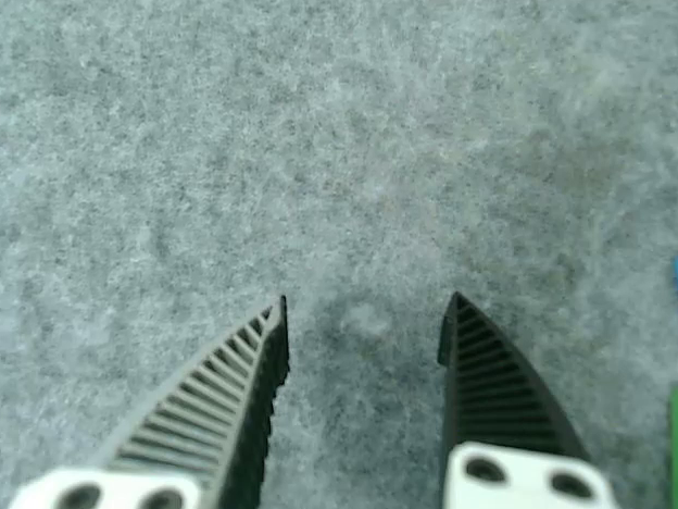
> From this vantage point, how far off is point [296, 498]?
About 12 cm.
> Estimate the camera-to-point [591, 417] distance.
About 13 cm.
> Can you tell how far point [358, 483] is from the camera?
About 12 cm.
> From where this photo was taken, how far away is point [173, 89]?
About 14 cm.
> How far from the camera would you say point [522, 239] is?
About 13 cm.
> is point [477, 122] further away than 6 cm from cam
Yep.
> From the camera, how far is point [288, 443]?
About 12 cm.
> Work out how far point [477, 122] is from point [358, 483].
About 10 cm.
